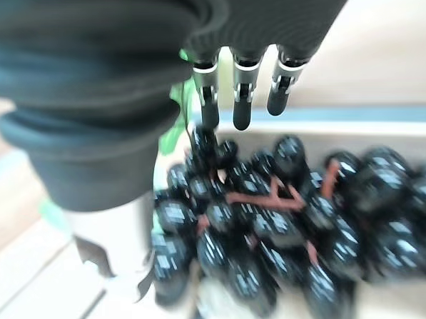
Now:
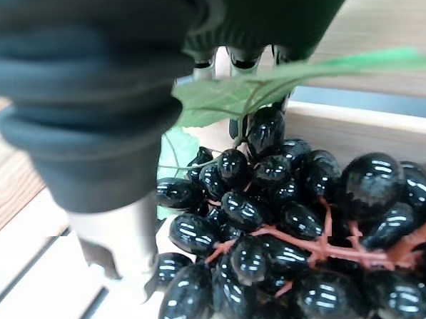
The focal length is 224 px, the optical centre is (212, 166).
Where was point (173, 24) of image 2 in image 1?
on the gripper
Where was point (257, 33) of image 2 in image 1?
on the gripper
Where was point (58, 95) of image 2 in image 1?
on the gripper
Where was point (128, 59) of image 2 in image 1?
on the gripper
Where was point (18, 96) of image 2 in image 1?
on the gripper
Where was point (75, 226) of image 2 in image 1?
on the gripper
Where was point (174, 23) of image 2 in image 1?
on the gripper
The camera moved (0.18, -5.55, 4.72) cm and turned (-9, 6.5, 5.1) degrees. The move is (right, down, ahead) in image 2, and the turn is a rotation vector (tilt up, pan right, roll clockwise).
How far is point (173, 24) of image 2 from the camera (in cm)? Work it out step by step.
In image 1: it moves with the camera, so can't triangulate
Estimated depth ≈ 4.7 cm
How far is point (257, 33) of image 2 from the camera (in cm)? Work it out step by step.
In image 1: it moves with the camera, so can't triangulate
Estimated depth ≈ 7.0 cm
